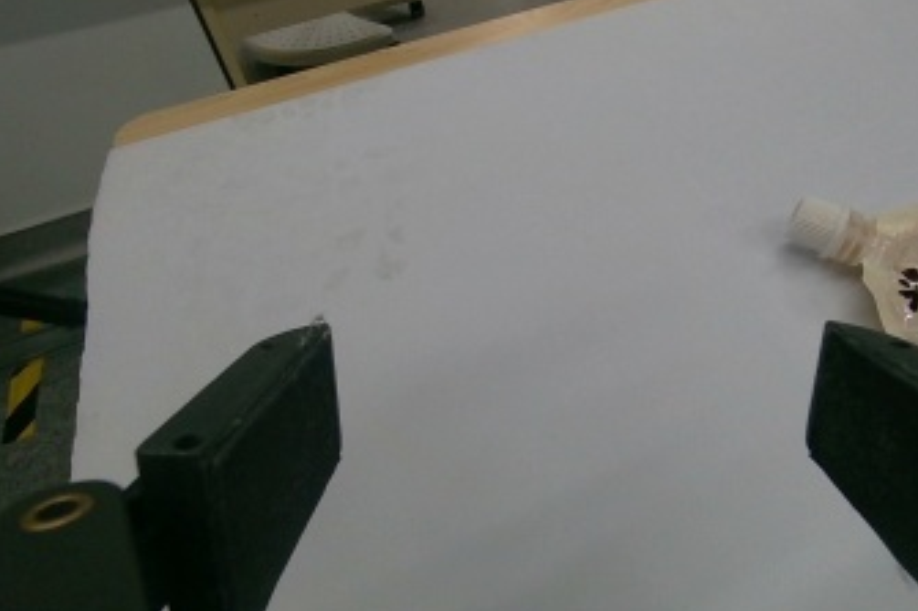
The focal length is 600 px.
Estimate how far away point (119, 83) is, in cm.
115.0
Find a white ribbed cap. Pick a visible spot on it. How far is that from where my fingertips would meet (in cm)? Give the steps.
Where the fingertips would meet: at (564, 354), depth ≈ 11.2 cm
White ribbed cap: at (817, 231), depth ≈ 21.4 cm
Ahead = object depth − fingertip depth = 21.4 − 11.2 = 10.2 cm
Right of the fingertips ≈ 10.2 cm
Down from the fingertips ≈ -3.8 cm
Straight-line distance = √(ahead² + right² + down²) = √(10.2² + 10.2² + (-3.8)²) = 14.9 cm
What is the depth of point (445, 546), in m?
0.164
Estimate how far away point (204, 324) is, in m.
0.231
